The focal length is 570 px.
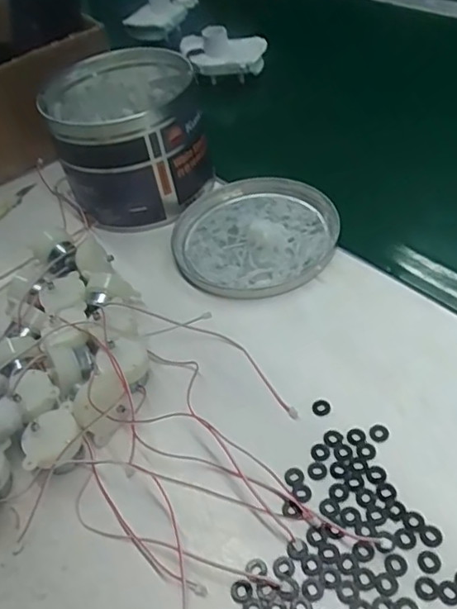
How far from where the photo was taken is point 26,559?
0.306 metres

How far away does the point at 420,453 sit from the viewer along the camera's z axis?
31.5cm

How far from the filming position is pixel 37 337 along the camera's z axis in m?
0.384

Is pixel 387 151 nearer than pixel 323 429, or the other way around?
pixel 323 429

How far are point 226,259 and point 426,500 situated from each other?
0.225m

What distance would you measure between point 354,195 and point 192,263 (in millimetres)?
584

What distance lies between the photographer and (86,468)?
336 millimetres

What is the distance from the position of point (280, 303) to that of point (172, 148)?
0.148 metres

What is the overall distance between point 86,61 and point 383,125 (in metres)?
0.533

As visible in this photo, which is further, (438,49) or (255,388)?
(438,49)

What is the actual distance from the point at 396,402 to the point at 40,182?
38.4cm

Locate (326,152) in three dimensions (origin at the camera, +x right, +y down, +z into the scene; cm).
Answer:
(14.9, -23.2, 87.0)

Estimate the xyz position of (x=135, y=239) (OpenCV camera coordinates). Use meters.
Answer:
(-0.078, -0.054, 0.476)

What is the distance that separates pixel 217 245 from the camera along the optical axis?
460 millimetres

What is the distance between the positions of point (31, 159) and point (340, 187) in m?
0.541

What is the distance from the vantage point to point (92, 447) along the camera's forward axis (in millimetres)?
344

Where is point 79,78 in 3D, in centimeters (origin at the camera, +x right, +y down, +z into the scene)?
(-12.7, -19.4, 48.7)

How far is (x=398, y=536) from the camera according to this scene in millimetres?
287

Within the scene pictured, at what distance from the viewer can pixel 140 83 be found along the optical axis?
0.523m

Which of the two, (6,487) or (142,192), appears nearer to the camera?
(6,487)

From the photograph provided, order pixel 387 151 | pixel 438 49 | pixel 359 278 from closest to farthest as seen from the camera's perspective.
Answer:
pixel 359 278
pixel 438 49
pixel 387 151

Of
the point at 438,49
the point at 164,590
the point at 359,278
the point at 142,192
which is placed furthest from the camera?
the point at 438,49

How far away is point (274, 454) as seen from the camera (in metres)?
0.322
